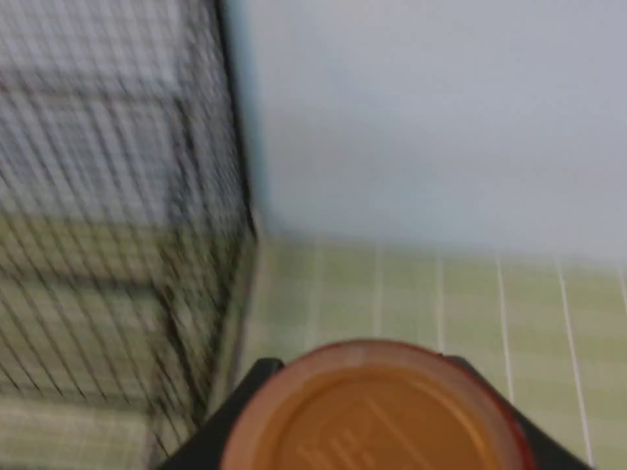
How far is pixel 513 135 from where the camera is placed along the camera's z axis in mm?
396

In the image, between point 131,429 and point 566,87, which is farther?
point 131,429

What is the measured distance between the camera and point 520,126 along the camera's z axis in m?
0.39

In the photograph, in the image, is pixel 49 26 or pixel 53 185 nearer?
pixel 49 26

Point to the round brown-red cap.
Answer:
[376, 418]

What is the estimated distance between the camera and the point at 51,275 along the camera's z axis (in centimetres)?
47.8

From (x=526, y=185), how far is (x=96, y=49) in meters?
0.31

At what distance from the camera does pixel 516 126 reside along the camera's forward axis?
38.9 cm

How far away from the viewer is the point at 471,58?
1.163 feet

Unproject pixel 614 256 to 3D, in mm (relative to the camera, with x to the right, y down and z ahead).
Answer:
(248, 17, 479)

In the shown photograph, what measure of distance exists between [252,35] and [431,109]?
12.2cm

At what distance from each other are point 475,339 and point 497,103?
0.18 metres

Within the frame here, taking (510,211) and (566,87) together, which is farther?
(510,211)

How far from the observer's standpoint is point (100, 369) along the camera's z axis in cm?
42.8

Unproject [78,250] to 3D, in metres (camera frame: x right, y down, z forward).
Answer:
(-0.191, 0.013, 0.493)

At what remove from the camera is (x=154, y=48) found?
38.3cm

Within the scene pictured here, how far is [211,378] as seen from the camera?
38.8 cm

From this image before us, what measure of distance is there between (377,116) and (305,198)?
9.9cm
